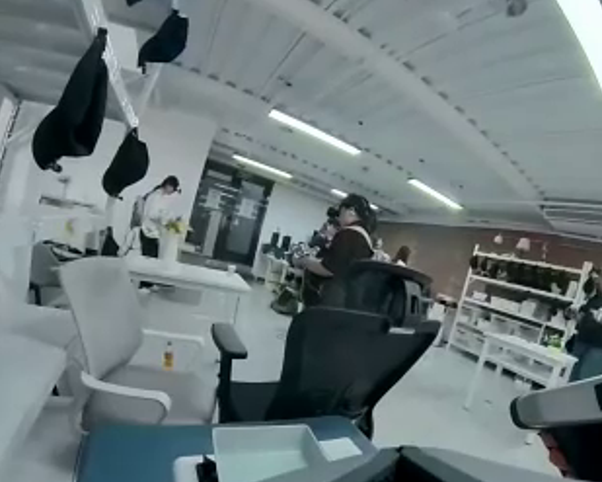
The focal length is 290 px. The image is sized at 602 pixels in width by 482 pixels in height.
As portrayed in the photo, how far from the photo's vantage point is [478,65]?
2.006 m

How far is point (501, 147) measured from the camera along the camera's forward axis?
289.8cm

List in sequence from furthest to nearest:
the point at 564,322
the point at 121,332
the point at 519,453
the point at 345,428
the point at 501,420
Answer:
the point at 564,322
the point at 501,420
the point at 519,453
the point at 121,332
the point at 345,428

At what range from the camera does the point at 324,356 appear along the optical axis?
693 mm

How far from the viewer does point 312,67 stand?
3.021m

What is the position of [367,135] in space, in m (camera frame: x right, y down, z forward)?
(0.888, -1.540, 4.167)

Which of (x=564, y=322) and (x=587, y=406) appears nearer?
(x=587, y=406)

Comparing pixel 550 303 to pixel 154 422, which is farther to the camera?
pixel 550 303

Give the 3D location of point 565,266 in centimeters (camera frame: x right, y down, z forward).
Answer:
(379.6, 21.8, 315.5)

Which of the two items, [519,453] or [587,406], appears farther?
[519,453]

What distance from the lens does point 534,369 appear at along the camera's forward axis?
6.107 feet

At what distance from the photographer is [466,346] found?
375.7cm

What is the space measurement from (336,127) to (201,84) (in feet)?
6.260

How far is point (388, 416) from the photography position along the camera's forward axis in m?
1.951

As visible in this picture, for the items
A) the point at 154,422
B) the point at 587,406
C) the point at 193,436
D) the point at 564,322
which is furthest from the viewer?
the point at 564,322

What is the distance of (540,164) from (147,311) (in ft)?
16.203

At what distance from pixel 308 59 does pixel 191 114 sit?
2666mm

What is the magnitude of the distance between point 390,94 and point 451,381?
10.809ft

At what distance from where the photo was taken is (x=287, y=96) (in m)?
3.841

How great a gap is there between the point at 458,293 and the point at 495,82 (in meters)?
3.467

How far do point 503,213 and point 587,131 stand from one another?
2686 millimetres

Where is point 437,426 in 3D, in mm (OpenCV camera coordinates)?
(999, 1440, 1814)

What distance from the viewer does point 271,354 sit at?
2.909 m
